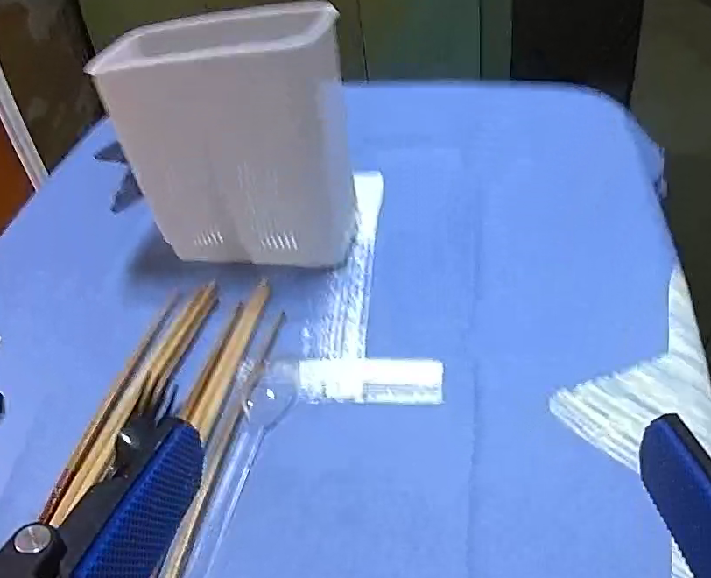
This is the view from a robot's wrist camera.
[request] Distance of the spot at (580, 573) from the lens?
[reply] About 201 millimetres.
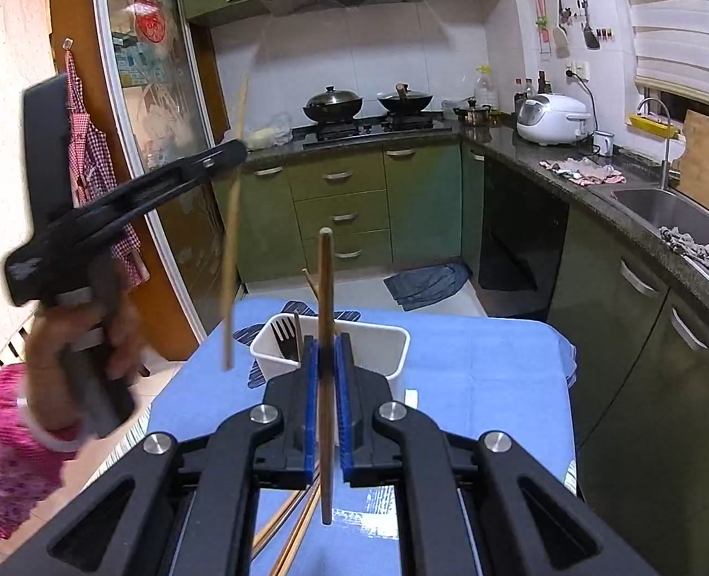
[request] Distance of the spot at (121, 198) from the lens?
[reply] About 125 millimetres.
